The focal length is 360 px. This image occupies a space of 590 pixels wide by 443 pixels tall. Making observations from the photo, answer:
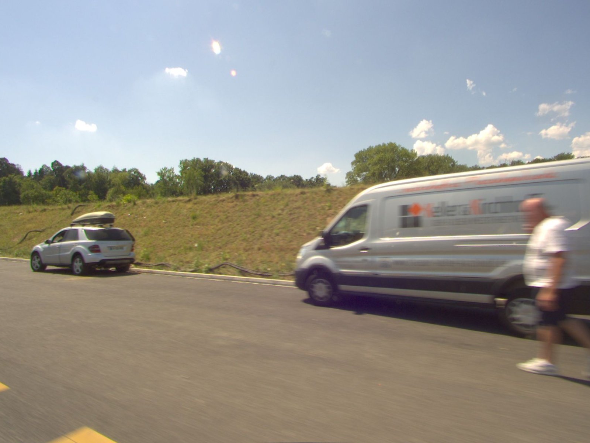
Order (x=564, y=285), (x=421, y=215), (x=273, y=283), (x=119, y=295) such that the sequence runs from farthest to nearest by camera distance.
(x=273, y=283) > (x=119, y=295) > (x=421, y=215) > (x=564, y=285)

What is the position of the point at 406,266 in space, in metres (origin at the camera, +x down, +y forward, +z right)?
(0.76, 6.27, 1.96)

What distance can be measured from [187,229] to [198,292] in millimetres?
9576

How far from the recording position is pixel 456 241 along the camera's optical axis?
576cm

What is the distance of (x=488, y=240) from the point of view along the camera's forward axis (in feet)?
17.9

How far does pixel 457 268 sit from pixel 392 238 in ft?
3.98

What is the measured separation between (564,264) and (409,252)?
9.33 feet

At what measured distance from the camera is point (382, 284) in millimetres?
6557

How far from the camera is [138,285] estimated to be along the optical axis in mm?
10470

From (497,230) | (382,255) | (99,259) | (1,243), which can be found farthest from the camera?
(1,243)

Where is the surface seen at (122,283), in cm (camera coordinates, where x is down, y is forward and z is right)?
(179, 1099, -518)

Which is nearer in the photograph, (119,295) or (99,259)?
(119,295)

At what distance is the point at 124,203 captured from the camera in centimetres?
2509

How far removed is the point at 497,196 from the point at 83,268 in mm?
13294

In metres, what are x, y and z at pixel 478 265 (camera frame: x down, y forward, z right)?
(0.66, 5.53, 2.85)

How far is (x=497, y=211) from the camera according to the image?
17.8 feet

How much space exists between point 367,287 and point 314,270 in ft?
4.80

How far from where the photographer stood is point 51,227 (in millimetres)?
26706

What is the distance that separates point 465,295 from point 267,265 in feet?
26.5

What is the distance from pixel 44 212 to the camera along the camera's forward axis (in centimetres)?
3080

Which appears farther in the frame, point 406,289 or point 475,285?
point 406,289

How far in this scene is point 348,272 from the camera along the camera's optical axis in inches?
277

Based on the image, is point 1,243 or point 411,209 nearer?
point 411,209
